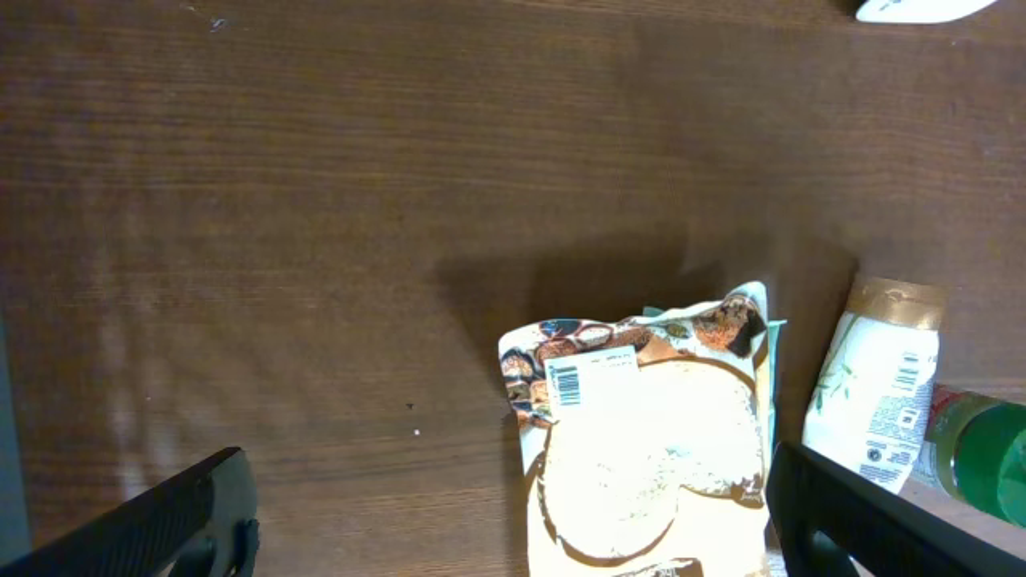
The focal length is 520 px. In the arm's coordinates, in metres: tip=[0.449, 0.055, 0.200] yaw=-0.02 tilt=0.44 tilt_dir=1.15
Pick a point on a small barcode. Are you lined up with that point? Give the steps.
Small barcode: at (565, 375)
Where the gripper would land: (444, 330)
Offset right in the picture ≈ 0.061 m
Offset up in the picture ≈ -0.021 m
Picture right, in the arm's axes = (cos(yaw), sin(yaw)) = (cos(-0.02), sin(-0.02)) = (1.000, -0.020)
Picture up, in the arm's axes = (-sin(yaw), cos(yaw)) = (0.020, 1.000)
Move = offset right × picture right + offset up × picture up = 0.061 × (1.000, -0.020) + (-0.021) × (0.020, 1.000) = (0.061, -0.022) m
New position = tip + move = (0.449, 0.055) + (0.061, -0.022) = (0.510, 0.033) m
Distance to move = √(0.061² + (-0.022)²) = 0.065 m
Lined up (within 0.02 m)? 0.065 ≥ 0.02, so no
